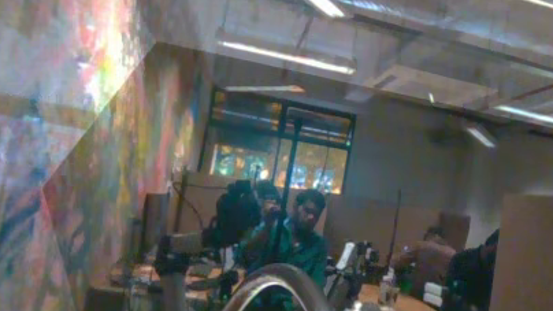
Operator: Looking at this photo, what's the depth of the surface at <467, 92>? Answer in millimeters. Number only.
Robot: 2707
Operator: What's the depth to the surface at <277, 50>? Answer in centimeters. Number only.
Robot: 272
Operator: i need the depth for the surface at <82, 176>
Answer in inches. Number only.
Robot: 29
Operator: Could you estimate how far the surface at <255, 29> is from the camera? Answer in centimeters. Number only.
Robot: 262
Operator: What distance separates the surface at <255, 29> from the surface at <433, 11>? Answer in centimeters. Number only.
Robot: 101
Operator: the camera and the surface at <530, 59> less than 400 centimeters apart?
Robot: yes
